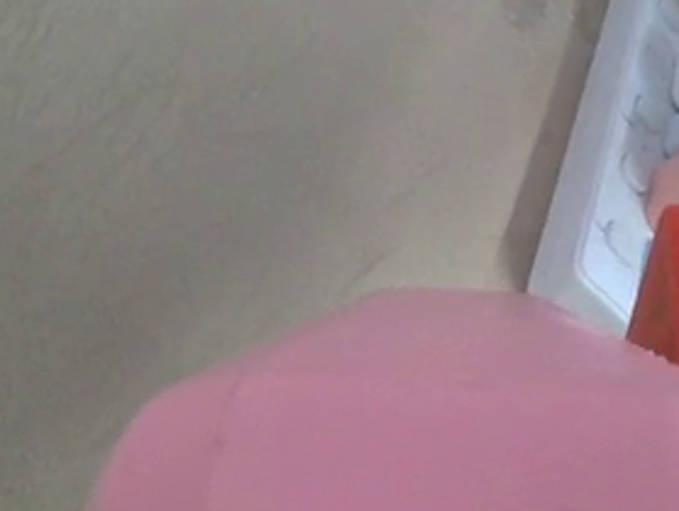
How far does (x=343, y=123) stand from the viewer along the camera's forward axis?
35.3cm

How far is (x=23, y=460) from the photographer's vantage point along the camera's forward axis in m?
0.24

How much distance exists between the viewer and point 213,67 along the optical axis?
0.33m

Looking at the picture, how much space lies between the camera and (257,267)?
0.994ft

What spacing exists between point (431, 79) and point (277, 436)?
34.5 centimetres

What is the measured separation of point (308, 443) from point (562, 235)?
1.067 ft

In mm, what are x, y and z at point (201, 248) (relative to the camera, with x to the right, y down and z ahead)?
(-41, -1, 294)

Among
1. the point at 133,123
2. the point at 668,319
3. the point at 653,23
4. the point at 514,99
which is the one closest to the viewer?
the point at 668,319

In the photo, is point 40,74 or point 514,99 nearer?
point 40,74

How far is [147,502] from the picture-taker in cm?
6.0

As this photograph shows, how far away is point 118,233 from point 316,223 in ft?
0.23

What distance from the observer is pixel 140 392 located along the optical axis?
26.2 centimetres

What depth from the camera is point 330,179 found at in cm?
33.8

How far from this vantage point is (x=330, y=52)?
364mm

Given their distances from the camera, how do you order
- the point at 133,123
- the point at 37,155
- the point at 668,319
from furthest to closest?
the point at 133,123
the point at 37,155
the point at 668,319

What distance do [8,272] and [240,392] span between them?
0.20 m

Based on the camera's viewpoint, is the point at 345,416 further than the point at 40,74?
No

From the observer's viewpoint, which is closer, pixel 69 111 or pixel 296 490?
pixel 296 490

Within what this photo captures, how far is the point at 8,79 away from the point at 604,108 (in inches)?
9.86

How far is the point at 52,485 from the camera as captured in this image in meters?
0.24

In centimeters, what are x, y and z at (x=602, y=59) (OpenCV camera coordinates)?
(12.5, -9.2, 45.9)

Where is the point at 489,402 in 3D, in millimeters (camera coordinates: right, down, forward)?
(10, 10, 63)

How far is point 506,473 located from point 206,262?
24.0 centimetres
